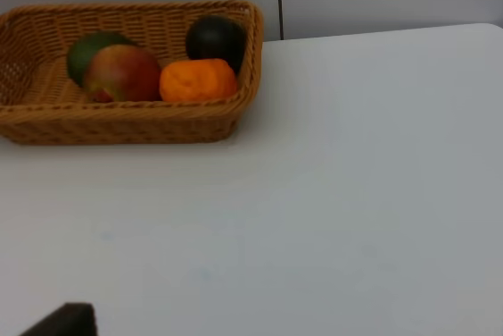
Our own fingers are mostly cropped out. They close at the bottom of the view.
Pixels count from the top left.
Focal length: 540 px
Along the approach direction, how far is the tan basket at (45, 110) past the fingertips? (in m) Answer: 0.380 m ahead.
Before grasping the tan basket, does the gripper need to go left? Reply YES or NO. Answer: YES.
